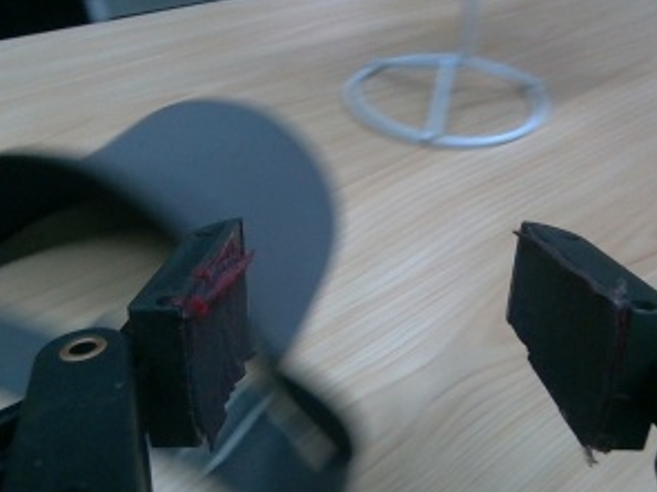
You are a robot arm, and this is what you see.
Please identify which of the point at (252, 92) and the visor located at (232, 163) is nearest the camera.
The visor located at (232, 163).
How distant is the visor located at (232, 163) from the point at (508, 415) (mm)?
About 164 millimeters.
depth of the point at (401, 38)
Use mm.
About 430 millimeters.
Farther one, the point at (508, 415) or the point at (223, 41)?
The point at (223, 41).
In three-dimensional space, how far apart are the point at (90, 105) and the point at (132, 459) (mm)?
About 349 millimeters.
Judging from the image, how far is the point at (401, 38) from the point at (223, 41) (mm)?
About 159 millimeters.
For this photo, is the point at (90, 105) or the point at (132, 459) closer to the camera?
The point at (132, 459).
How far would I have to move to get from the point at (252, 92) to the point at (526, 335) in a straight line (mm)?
About 305 millimeters.
